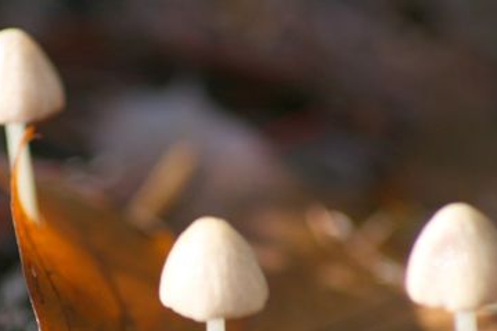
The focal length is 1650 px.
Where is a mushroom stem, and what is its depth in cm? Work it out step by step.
Position in the image: (22, 169)
Edges: (13, 123), (35, 222)
Span in pixels = sqrt((35 - 13)**2 + (222 - 123)**2) = 101 px
Physical span ~ 1.2 cm
Distance from the camera = focal length * physical span / span in pixels = 1650 * 1.2 / 101 = 19.6 cm
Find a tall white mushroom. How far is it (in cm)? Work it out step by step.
Position in the image: (14, 99)
Edges: (4, 29), (32, 219)
Span in pixels = sqrt((32 - 4)**2 + (219 - 29)**2) = 192 px
Physical span ~ 2.2 cm
Distance from the camera = focal length * physical span / span in pixels = 1650 * 2.2 / 192 = 18.9 cm
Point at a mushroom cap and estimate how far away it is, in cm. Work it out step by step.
Position in the image: (212, 273)
Edges: (172, 248), (263, 305)
Span in pixels = sqrt((263 - 172)**2 + (305 - 248)**2) = 107 px
Physical span ~ 1.1 cm
Distance from the camera = focal length * physical span / span in pixels = 1650 * 1.1 / 107 = 17.0 cm
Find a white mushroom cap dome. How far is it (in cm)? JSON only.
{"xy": [460, 262], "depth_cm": 16.2}
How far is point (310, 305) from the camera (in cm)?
22.1
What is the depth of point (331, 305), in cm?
22.2
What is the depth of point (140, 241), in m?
0.22
